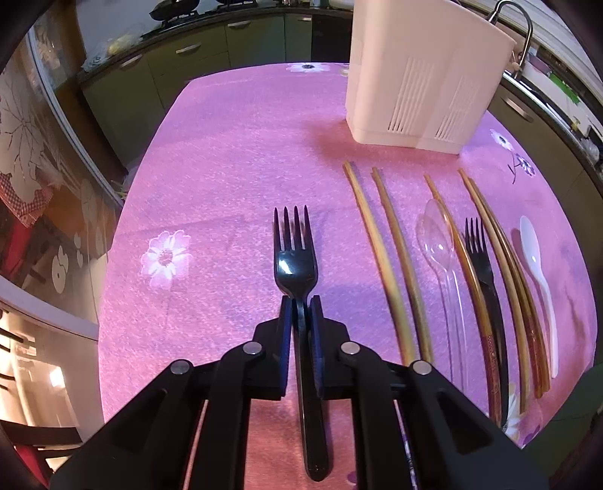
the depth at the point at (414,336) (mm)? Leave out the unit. 119
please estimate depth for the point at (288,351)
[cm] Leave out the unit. 8.1
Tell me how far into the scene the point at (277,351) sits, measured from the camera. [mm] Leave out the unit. 78
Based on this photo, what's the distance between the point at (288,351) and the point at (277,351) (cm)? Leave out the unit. 0.5
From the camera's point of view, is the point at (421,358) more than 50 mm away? yes
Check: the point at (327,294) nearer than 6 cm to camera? no
